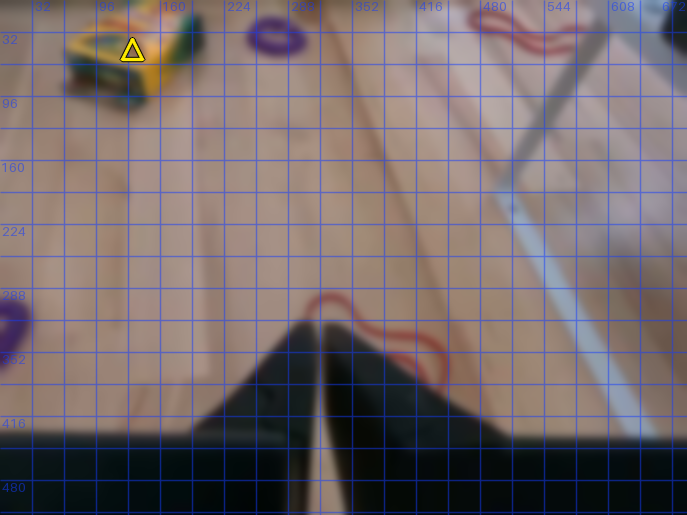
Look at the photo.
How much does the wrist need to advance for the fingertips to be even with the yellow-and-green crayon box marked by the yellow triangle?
0.304 m
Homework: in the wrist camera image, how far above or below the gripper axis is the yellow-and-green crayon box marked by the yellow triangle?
0.083 m up
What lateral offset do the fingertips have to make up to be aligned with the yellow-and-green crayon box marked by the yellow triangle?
0.128 m left
